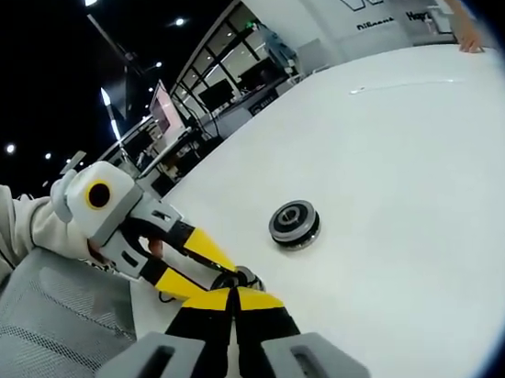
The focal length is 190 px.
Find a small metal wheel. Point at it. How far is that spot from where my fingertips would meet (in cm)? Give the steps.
Where the fingertips would meet: at (233, 285), depth ≈ 12.5 cm
Small metal wheel: at (295, 224), depth ≈ 14.1 cm
Ahead = object depth - fingertip depth = 14.1 - 12.5 = 1.6 cm
Right of the fingertips ≈ 4.7 cm
Down from the fingertips ≈ -4.1 cm
Straight-line distance = √(ahead² + right² + down²) = √(1.6² + 4.7² + (-4.1)²) = 6.4 cm
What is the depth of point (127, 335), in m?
0.188
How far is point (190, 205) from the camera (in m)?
0.380
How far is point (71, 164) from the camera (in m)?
3.851
